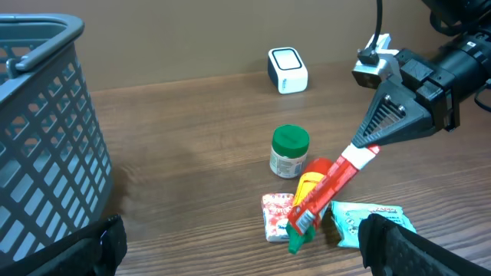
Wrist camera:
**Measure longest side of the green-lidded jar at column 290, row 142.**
10.0 centimetres

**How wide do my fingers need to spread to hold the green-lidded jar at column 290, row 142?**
6.2 centimetres

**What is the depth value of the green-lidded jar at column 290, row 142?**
43.8 centimetres

